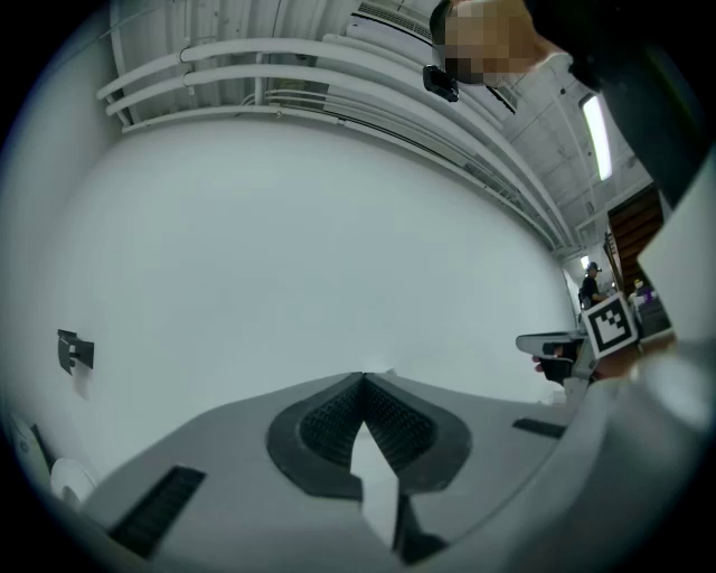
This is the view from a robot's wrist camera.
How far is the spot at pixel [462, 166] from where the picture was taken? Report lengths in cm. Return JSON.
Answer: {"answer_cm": 112.2}
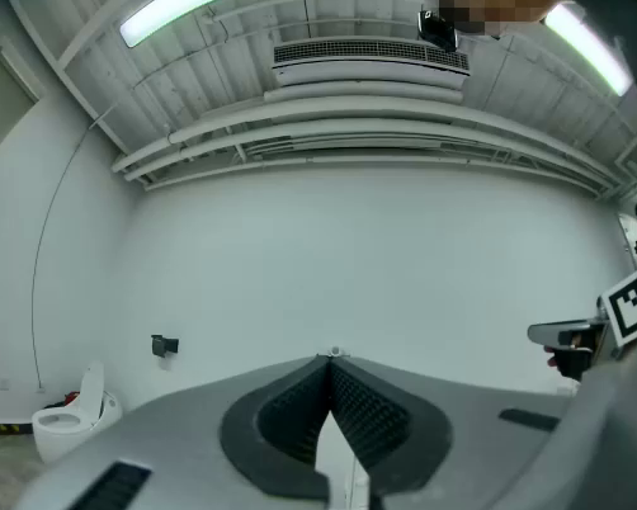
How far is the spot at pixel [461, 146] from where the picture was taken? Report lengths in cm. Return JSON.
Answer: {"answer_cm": 126.5}
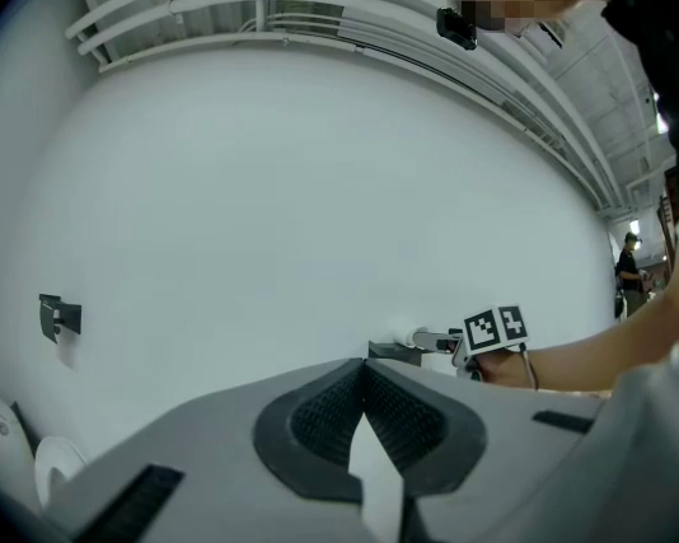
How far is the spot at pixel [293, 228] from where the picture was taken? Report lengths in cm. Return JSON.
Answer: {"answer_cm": 51.4}
